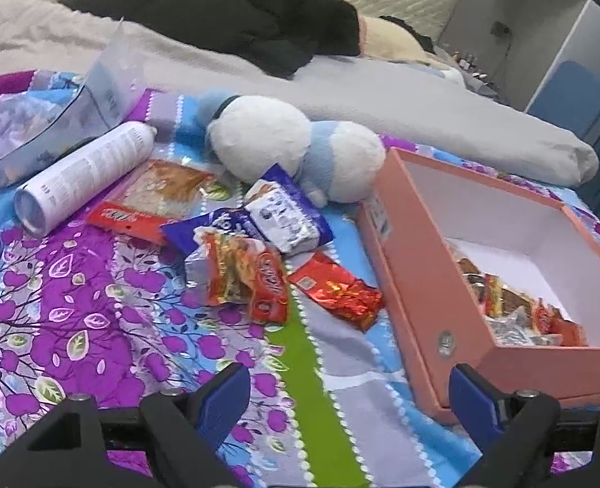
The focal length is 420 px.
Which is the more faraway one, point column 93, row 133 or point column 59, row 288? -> Point column 93, row 133
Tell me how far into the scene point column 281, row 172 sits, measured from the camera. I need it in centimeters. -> About 49.7cm
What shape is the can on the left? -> It is a long cylinder.
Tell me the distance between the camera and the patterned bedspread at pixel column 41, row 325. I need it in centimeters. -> About 29.7cm
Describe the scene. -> Several packaged snacks lie on a colorful patterned bedspread, beside a white and blue plush toy and a white cylindrical can. On the right is an open pink box with more packets inside. Two dark gripper fingers reach in from the bottom of the view.
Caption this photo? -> Snacks and a box on a bed
